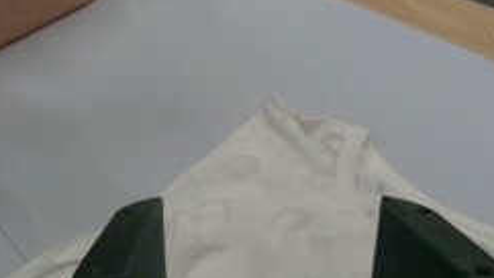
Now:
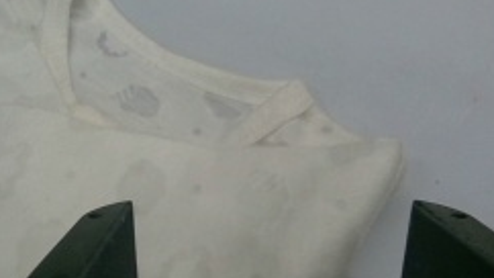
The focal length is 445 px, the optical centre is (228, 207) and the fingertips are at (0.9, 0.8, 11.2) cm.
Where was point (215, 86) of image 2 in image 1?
[486, 238]
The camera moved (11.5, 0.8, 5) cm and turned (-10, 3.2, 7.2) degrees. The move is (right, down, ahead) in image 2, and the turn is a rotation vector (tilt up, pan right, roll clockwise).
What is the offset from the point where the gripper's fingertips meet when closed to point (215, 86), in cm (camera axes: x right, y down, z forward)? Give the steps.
In image 1: (486, 238)
Lens distortion: small
Without the rotation = (486, 238) rotated by (10, -3.2, -7.2) degrees = (453, 130)
Shift in x = 453 - 215 = 238 px
Pixels from centre = 453 - 228 = 225 px
Depth = (focal length * move right - pixels from centre * move ahead) / shift = (445 * 11.5 - 225 * 5) / 238 = (5117.5 - 1125) / 238 = 3992.5 / 238 = 16.8 cm
Right of the camera = (x - centre x) * depth / focal length = (215 - 228) * 16.8 / 445 = -0.5 cm
Down from the camera = (y - centre y) * depth / focal length = (86 - 207) * 16.8 / 445 = -4.6 cm
From the fingertips = (right, down, depth) - fingertips = (-0.5, -4.6, 16.8) - (0.9, 0.8, 11.2) = (-1.4, -5.4, 5.6) cm
Between the fingers? no
